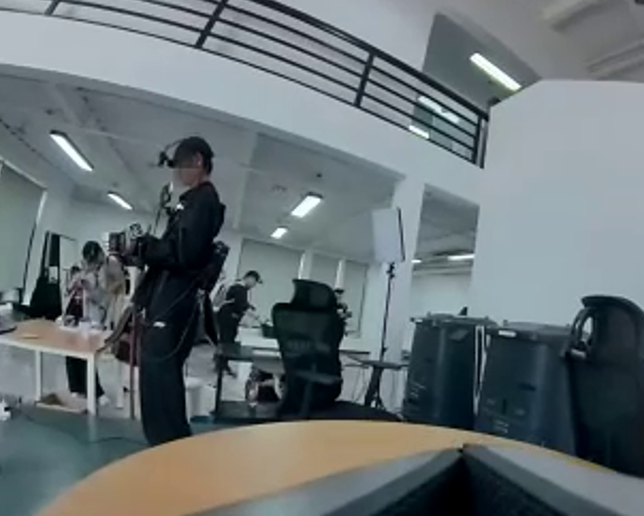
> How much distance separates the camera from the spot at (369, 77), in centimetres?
329 centimetres
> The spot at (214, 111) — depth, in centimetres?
272 centimetres
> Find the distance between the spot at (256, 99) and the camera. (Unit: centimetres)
277 centimetres
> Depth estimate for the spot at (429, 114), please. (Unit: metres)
3.46 metres
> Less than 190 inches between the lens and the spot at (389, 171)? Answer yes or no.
Yes
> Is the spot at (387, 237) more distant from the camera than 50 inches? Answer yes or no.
Yes
